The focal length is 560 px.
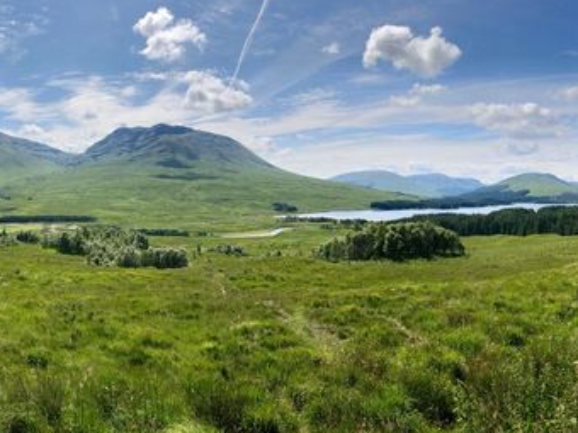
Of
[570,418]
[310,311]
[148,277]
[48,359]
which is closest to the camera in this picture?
[570,418]

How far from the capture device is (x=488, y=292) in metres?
27.2

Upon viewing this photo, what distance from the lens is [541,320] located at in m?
19.5

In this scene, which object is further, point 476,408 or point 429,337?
point 429,337

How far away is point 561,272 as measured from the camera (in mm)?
37633

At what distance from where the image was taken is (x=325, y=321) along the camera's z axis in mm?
22516

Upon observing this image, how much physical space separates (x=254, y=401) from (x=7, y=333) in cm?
1145

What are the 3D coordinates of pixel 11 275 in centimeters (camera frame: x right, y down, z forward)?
(-2424, 521, 4743)

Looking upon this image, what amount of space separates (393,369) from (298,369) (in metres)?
2.36

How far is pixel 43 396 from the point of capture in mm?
9526

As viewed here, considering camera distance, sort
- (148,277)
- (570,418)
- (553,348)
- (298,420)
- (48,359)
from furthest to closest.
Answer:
(148,277)
(48,359)
(553,348)
(298,420)
(570,418)

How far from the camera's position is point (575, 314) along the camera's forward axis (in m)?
20.5

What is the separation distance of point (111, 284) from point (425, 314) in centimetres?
3223

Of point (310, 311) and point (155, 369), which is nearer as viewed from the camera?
point (155, 369)

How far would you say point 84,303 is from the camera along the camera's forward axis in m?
28.3

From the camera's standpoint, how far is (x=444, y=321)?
773 inches

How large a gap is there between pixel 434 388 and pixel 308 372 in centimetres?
308

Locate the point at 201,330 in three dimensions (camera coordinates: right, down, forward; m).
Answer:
(-3.25, 4.19, 20.44)

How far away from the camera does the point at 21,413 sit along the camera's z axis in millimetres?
8644

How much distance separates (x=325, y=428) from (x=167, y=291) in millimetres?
32483

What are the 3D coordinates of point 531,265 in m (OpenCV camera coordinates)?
(23.87, 4.96, 57.66)

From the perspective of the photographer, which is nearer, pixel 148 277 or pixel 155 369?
pixel 155 369

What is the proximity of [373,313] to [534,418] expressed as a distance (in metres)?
14.6
